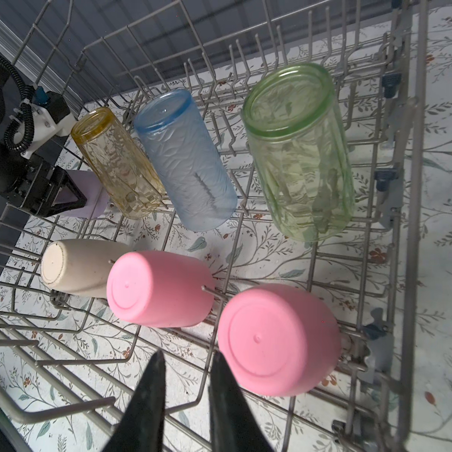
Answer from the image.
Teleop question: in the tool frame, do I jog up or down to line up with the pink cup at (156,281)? down
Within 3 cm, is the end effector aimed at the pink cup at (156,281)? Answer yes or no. no
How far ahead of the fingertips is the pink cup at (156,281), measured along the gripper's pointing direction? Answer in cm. 11.2 cm
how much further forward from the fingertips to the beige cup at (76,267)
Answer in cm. 17.6 cm
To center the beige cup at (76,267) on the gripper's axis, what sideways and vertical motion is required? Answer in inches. 5.2 in left, then 3.4 in down
